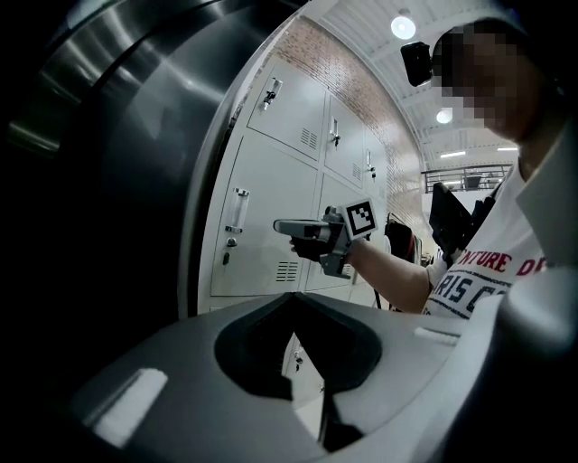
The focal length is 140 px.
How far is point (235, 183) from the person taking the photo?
311mm

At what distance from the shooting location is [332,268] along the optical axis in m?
0.255

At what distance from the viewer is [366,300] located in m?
0.683

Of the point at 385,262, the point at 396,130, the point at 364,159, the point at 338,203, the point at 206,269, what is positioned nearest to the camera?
the point at 385,262

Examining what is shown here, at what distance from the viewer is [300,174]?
1.339ft

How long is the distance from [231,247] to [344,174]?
0.505 meters

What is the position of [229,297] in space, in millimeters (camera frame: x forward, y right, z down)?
(312, -153, 174)

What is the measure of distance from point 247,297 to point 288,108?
0.606 m

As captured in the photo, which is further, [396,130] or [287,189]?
[396,130]

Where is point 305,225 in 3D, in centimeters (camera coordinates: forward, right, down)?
(23.7, 2.8, -0.8)

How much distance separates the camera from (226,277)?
0.307 m

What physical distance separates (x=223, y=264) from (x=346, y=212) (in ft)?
0.944

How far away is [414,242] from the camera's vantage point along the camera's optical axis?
1.071 metres

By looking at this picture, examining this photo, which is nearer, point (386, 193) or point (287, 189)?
point (287, 189)

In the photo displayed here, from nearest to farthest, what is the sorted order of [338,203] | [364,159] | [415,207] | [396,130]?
[338,203] < [364,159] < [396,130] < [415,207]

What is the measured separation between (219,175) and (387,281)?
0.437 metres

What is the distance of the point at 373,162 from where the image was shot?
668 millimetres

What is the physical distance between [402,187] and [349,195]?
2.611 metres

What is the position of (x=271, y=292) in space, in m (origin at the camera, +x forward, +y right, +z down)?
(0.371, -0.052, 0.180)

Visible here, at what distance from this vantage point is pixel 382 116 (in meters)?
1.787

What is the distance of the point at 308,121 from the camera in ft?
1.370

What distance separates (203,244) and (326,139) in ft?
1.791
